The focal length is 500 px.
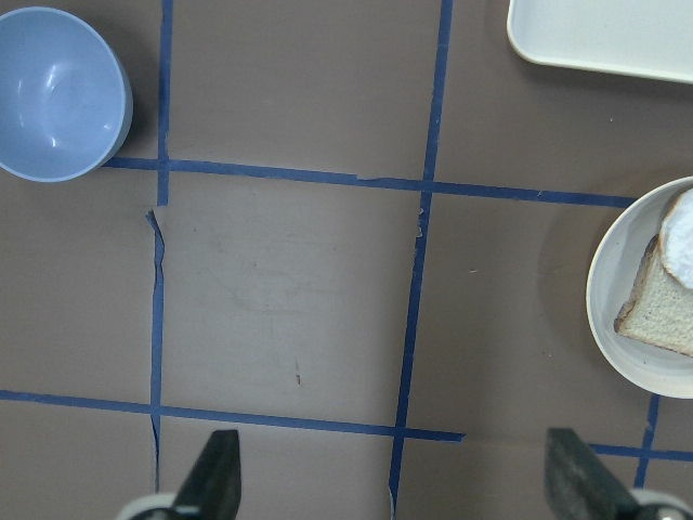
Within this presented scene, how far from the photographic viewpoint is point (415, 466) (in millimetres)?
494

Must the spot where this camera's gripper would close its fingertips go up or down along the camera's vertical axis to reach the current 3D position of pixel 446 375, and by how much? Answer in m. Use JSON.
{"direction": "down", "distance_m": 0.050}

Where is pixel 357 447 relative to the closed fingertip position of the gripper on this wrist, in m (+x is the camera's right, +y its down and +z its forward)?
(-0.004, 0.125, 0.331)

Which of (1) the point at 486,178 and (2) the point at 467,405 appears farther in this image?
(2) the point at 467,405

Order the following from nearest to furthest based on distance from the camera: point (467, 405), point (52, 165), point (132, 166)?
1. point (52, 165)
2. point (132, 166)
3. point (467, 405)

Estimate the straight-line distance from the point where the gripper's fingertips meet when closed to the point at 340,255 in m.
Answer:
0.309

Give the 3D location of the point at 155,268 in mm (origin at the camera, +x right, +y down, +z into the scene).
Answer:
(-181, 6, 468)

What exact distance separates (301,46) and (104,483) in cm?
46.3

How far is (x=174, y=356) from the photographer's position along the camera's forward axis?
0.481 meters

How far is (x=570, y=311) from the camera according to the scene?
1.532ft

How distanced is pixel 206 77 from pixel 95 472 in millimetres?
399

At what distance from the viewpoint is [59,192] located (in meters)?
0.458

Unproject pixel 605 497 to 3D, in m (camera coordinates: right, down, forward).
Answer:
(0.057, 0.053, 0.111)

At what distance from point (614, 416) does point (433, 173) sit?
0.292 m

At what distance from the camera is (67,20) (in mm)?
389

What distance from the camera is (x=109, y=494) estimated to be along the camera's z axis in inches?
19.89

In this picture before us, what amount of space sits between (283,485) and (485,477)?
0.657 ft

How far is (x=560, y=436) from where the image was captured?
0.138 meters

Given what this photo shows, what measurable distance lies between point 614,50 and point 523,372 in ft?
0.971

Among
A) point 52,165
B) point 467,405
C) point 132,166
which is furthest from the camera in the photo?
point 467,405

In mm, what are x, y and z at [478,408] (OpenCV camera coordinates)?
(124, 141, 483)

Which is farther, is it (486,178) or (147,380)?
(147,380)

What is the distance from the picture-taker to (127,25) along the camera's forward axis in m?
0.435

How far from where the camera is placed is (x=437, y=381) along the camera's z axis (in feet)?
1.573

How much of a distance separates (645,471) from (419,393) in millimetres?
237

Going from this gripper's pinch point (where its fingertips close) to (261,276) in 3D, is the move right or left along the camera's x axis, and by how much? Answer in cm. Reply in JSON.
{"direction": "left", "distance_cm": 9.4}

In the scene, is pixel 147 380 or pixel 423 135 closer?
pixel 423 135
